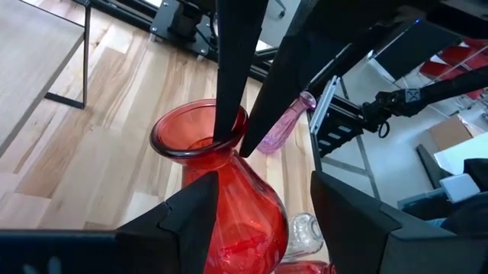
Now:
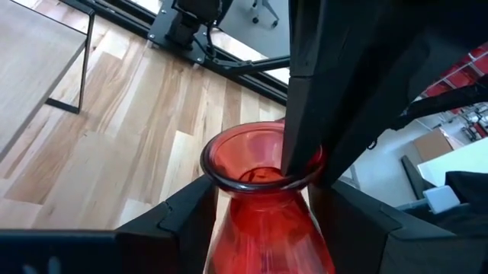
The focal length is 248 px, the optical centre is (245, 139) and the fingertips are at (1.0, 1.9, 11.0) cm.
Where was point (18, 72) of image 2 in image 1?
[17, 66]
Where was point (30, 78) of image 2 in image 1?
[30, 71]
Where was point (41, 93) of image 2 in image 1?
[40, 87]
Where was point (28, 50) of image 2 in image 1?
[26, 44]
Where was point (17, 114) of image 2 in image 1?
[17, 108]
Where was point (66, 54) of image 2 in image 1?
[65, 46]
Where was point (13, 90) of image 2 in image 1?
[12, 84]
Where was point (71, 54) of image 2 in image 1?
[70, 46]
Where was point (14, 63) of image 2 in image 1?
[13, 57]
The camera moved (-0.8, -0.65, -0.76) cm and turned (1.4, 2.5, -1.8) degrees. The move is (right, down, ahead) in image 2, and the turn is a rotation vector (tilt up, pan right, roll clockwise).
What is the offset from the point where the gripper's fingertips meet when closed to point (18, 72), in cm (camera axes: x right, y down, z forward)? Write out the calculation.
Same point in image 1: (17, 66)
Lens distortion: small
With the camera's turn undone = (17, 66) rotated by (-1.4, -2.5, 1.8) degrees = (0, 62)
Shift in x = 0 - 18 = -18 px
Pixels from centre = 0 - 245 = -245 px
Depth = (focal length * move right - pixels from centre * move ahead) / shift = (248 * (-0.8) - (-245) * (-0.76)) / (-18) = (-198.4 - 186.2) / (-18) = -384.6 / (-18) = 21.4 cm
Right of the camera: about -19.9 cm
Down from the camera: about -5.8 cm
Offset = (right, down, depth) - fingertips = (-19.9, -5.8, 21.4) - (1.0, 1.9, 11.0) = (-20.9, -7.7, 10.4) cm
Between the fingers? no
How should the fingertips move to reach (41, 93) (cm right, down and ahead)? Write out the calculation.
Same point in image 1: (40, 87)
Lens distortion: small
With the camera's turn undone = (40, 87) rotated by (-1.4, -2.5, 1.8) degrees = (24, 85)
Shift in x = 24 - 41 = -17 px
Pixels from centre = 24 - 245 = -221 px
Depth = (focal length * move right - pixels from centre * move ahead) / shift = (248 * (-0.8) - (-221) * (-0.76)) / (-17) = (-198.4 - 167.96) / (-17) = -366.36 / (-17) = 21.6 cm
Right of the camera: about -18.1 cm
Down from the camera: about -4.0 cm
Offset = (right, down, depth) - fingertips = (-18.1, -4.0, 21.6) - (1.0, 1.9, 11.0) = (-19.1, -5.9, 10.6) cm
Between the fingers? no
